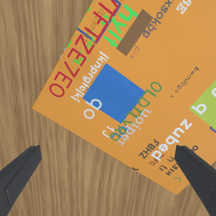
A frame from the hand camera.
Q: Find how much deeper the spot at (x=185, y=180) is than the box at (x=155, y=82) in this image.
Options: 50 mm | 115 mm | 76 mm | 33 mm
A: 33 mm
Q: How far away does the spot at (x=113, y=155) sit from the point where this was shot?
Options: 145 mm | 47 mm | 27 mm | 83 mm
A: 145 mm
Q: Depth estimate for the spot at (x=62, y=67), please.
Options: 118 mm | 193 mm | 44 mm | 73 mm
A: 118 mm
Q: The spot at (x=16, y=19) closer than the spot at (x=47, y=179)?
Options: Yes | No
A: Yes
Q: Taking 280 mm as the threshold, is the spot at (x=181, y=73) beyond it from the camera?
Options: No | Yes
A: No
